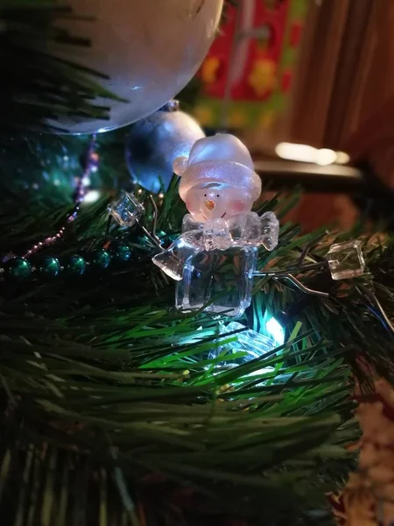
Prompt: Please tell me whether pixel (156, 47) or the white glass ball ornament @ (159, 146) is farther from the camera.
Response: the white glass ball ornament @ (159, 146)

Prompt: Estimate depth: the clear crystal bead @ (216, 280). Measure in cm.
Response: roughly 26.0 cm

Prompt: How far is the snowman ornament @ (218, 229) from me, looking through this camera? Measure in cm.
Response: roughly 25.7 cm

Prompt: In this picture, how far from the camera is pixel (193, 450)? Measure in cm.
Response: roughly 20.3 cm

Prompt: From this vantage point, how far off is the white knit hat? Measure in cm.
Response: roughly 26.3 cm

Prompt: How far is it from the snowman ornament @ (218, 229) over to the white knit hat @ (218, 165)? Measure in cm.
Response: roughly 2.0 cm

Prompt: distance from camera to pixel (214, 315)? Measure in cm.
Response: roughly 25.8 cm

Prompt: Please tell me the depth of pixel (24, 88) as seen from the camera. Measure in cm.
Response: roughly 22.1 cm

